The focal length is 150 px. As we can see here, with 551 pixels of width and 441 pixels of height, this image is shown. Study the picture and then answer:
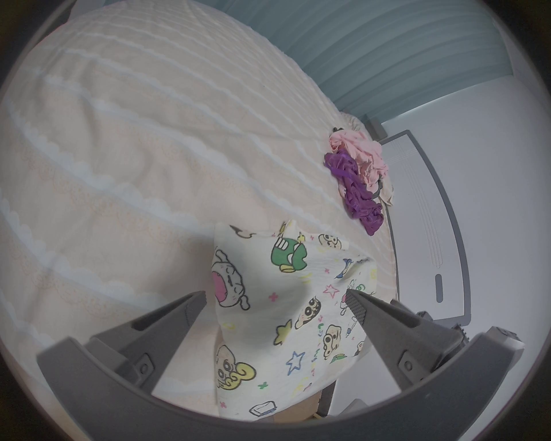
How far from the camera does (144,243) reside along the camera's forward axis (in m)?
0.10

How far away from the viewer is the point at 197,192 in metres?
0.14

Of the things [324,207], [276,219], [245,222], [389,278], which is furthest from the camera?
[389,278]

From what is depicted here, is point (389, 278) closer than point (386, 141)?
Yes

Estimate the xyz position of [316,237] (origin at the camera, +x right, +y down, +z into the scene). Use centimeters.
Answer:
(6.7, 2.7, 23.4)

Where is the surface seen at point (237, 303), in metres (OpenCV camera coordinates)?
(-0.031, 0.067, 0.109)

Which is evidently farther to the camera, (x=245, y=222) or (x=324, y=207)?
(x=324, y=207)

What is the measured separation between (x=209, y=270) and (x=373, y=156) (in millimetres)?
631

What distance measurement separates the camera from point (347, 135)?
0.49 metres

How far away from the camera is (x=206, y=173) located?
147mm

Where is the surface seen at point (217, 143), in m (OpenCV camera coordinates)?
(-0.071, -0.094, 0.163)

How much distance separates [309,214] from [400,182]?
1.10 meters

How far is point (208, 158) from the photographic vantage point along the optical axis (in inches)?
5.94

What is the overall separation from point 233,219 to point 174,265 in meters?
0.07

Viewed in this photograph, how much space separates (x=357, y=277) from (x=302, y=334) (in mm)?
160

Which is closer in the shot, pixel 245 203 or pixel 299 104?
pixel 245 203

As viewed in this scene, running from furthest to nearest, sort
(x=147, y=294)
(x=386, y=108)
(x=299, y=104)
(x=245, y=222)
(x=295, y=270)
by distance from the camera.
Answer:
1. (x=386, y=108)
2. (x=299, y=104)
3. (x=245, y=222)
4. (x=295, y=270)
5. (x=147, y=294)

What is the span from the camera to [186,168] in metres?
0.13

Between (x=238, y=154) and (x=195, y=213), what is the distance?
0.10 meters

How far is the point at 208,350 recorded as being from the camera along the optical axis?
0.10 m

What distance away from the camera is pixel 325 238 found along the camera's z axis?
238 mm

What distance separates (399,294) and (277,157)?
0.99 m

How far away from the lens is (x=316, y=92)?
635mm
